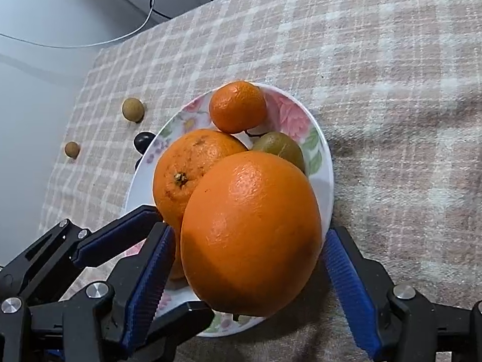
With respect to the camera, is the large orange at (251, 230) moved farther or closer when it's brought to the floral white plate at (287, 117)?
Answer: farther
With the gripper camera view in mind, would the large orange at (251, 230) be wider than 80 mm? Write 1 for yes and 0 for no.
Answer: 0
Toward the floral white plate at (287, 117), does the large orange at (251, 230) need to move up or down in the image?
Answer: up
